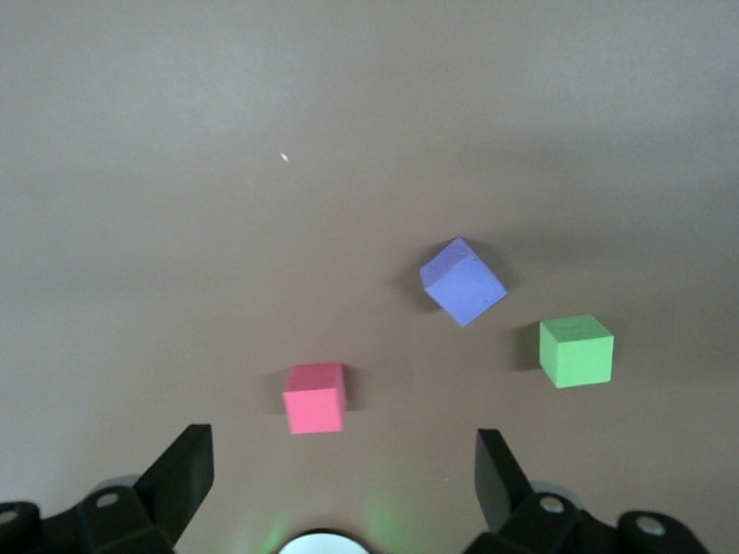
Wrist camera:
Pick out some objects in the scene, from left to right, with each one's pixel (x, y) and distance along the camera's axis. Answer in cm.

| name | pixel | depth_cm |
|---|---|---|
| pink cube | [314, 394] | 51.2 |
| blue cube | [455, 278] | 45.7 |
| green cube | [577, 350] | 48.9 |

